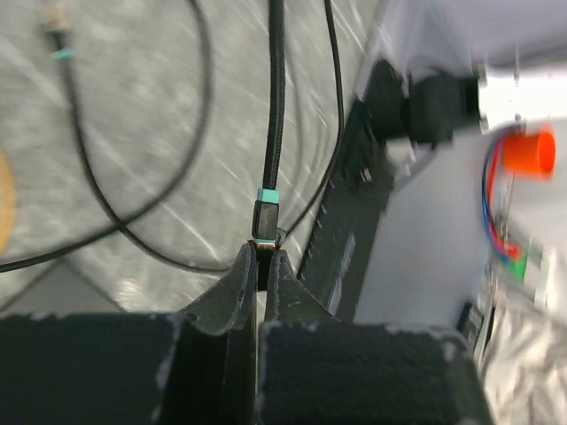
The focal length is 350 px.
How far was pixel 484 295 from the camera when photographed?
766 millimetres

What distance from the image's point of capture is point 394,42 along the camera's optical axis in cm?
54.4

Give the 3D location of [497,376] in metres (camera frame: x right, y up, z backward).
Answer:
(0.571, -0.431, -0.911)

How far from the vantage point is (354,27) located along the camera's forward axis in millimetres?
493

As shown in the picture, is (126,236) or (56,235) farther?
(126,236)

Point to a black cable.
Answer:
(275, 97)

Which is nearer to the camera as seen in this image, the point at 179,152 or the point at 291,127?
the point at 179,152

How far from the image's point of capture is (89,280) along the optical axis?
11.85 inches

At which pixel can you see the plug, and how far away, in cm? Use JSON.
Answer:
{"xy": [265, 215], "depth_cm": 14.3}

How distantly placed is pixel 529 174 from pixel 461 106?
1.652 ft

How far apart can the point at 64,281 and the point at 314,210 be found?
0.949ft

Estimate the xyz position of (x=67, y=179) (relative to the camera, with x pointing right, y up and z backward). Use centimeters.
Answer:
(-18.1, 3.0, -29.0)

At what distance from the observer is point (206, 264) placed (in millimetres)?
368

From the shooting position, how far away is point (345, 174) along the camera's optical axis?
0.479 metres

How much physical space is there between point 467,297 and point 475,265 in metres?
0.073

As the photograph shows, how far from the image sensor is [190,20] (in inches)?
13.74

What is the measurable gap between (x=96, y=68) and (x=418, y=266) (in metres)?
0.549

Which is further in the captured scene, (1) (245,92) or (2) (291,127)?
(2) (291,127)

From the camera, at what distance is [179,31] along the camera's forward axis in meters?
0.342
